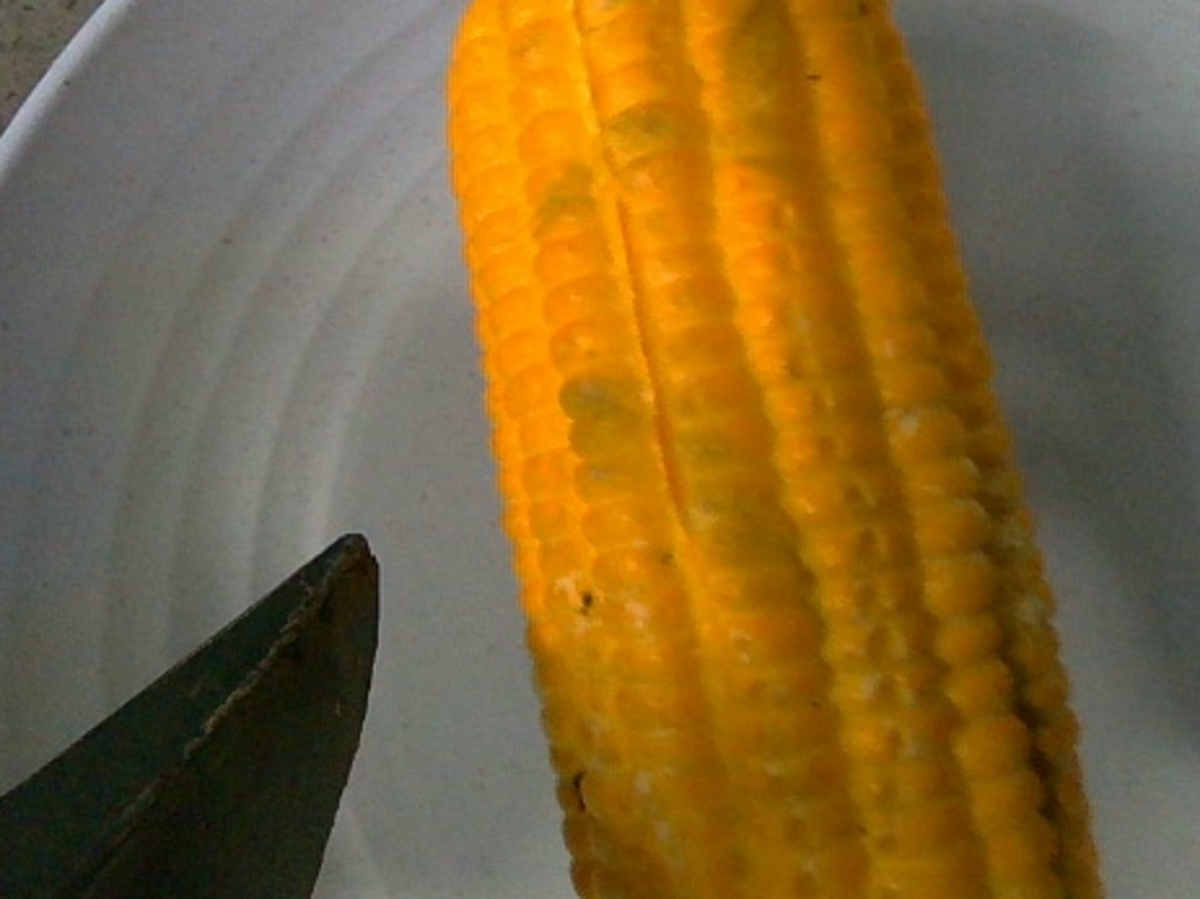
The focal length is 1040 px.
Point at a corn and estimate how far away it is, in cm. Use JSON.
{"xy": [809, 724], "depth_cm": 8.1}
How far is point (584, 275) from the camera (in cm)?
9.1
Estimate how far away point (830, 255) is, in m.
0.090
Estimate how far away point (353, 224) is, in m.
0.129
